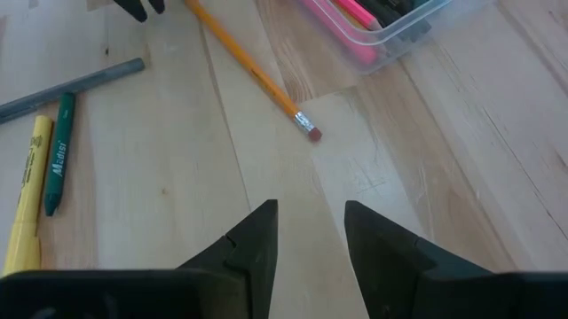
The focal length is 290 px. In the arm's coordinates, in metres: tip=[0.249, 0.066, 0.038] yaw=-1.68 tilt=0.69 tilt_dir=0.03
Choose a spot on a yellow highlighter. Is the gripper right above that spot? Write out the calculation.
Yellow highlighter: at (27, 199)
Going straight down, the gripper lands at: (315, 226)
Gap right in the picture: about -0.179 m
Gap up in the picture: about 0.016 m
Picture right, in the arm's axes = (cos(yaw), sin(yaw)) = (cos(-1.68), sin(-1.68)) = (-0.109, -0.994)
Picture up, in the arm's axes = (-sin(yaw), cos(yaw)) = (0.994, -0.109)
Move = gap right * picture right + gap up * picture up = -0.179 * (-0.109, -0.994) + 0.016 * (0.994, -0.109) = (0.035, 0.176) m
Goal = tip + move = (0.249, 0.066) + (0.035, 0.176) = (0.284, 0.242) m
Length of the move = sqrt(0.035^2 + 0.176^2) = 0.179 m
Lined up (within 0.02 m)? 0.179 >= 0.02, so no
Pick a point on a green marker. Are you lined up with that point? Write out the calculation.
Green marker: at (59, 164)
Going straight down, the gripper lands at: (315, 226)
Gap right in the picture: about -0.167 m
Gap up in the picture: about 0.040 m
Picture right, in the arm's axes = (cos(yaw), sin(yaw)) = (cos(-1.68), sin(-1.68)) = (-0.109, -0.994)
Picture up, in the arm's axes = (-sin(yaw), cos(yaw)) = (0.994, -0.109)
Move = gap right * picture right + gap up * picture up = -0.167 * (-0.109, -0.994) + 0.040 * (0.994, -0.109) = (0.058, 0.162) m
Goal = tip + move = (0.249, 0.066) + (0.058, 0.162) = (0.307, 0.228) m
Length of the move = sqrt(0.058^2 + 0.162^2) = 0.172 m
Lined up (within 0.02 m)? 0.172 >= 0.02, so no
